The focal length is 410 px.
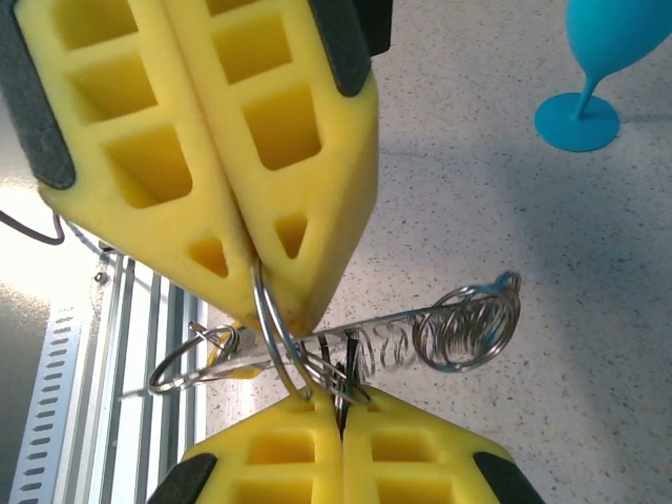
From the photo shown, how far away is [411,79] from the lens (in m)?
0.462

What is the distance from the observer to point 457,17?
0.497 m

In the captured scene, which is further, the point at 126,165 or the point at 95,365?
the point at 95,365

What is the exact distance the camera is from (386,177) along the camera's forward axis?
0.406m

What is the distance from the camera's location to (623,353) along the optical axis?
29.6 cm

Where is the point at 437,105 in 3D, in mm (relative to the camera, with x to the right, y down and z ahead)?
(106, -161, 437)

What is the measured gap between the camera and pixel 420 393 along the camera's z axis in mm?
310

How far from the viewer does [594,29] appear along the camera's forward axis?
285 mm

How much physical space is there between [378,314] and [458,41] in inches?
13.56

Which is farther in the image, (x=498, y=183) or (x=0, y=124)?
(x=0, y=124)

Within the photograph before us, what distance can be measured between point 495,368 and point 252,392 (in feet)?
0.627

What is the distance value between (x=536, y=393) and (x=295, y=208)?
11.78 inches

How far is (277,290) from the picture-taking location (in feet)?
0.200

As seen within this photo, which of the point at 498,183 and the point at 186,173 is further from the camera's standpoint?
the point at 498,183

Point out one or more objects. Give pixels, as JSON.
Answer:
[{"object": "keyring", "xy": [391, 352]}]

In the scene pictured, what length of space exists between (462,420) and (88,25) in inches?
12.14

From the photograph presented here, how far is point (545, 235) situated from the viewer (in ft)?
1.143

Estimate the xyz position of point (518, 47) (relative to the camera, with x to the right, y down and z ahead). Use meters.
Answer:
(0.201, -0.233, 0.454)
